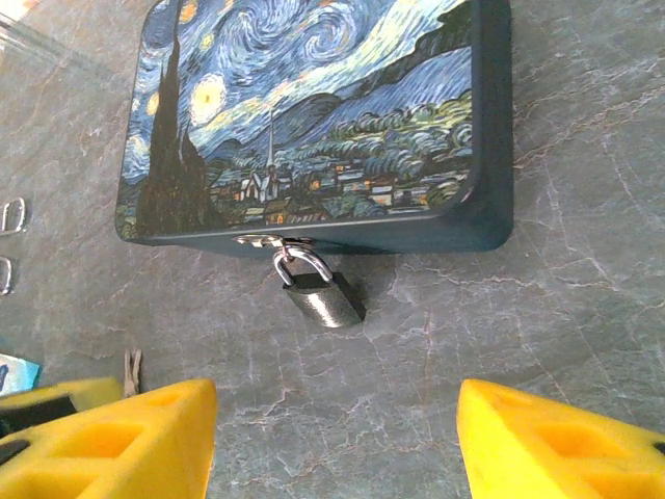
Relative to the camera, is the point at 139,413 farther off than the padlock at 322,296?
Nope
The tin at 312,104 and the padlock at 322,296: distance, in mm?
Somewhere around 83 millimetres.
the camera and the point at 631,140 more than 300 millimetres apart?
Nope
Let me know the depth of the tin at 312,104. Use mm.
Estimated at 141 millimetres.
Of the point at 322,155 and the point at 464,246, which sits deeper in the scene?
Looks like the point at 464,246.
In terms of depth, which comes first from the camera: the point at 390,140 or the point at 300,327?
Pretty sure it's the point at 390,140.
